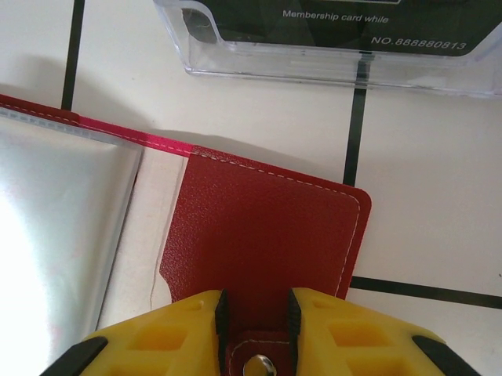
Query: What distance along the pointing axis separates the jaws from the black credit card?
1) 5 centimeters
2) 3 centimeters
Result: 2
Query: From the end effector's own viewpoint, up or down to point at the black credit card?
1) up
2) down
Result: 1
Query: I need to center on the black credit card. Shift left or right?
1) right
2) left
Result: 1
